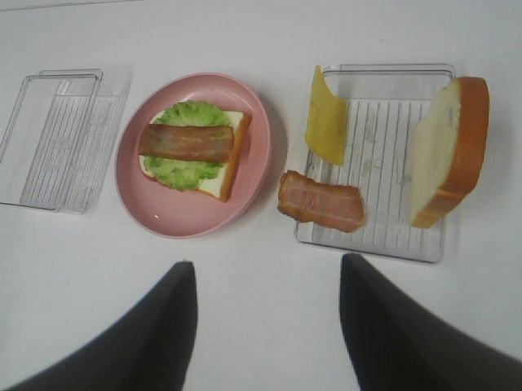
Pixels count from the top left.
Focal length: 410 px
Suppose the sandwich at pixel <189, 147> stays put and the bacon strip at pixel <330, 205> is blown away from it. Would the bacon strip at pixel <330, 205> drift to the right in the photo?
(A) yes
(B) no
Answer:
(A)
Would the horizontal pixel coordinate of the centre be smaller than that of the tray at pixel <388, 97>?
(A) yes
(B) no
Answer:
(A)
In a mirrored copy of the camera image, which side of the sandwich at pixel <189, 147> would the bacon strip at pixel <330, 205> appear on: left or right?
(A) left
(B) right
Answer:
(A)
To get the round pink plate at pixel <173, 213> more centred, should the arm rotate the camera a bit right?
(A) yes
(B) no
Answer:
(B)
